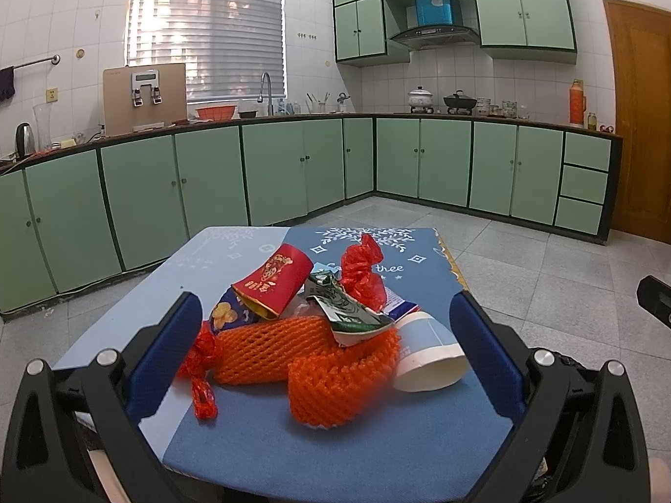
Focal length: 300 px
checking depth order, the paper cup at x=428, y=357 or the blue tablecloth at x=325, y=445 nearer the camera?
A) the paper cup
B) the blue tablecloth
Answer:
B) the blue tablecloth
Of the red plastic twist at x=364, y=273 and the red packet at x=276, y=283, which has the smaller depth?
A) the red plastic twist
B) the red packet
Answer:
B) the red packet
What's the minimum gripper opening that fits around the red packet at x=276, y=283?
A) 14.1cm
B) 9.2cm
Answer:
B) 9.2cm
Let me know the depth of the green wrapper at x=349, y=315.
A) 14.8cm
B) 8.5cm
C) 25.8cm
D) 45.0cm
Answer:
C) 25.8cm
